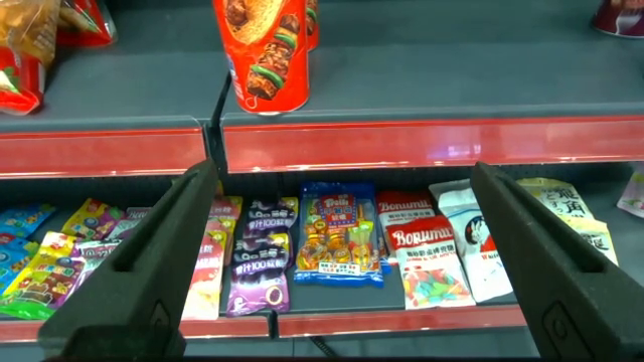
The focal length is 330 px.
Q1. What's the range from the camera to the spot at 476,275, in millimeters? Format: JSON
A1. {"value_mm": 596}

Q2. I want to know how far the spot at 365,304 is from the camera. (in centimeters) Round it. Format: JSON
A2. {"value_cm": 57}

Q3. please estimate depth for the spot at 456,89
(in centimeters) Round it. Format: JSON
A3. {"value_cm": 30}

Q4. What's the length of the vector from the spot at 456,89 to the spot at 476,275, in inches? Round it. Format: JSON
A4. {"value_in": 16}

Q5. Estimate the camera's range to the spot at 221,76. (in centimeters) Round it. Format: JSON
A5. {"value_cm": 33}

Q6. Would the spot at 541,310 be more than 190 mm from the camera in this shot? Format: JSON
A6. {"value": false}

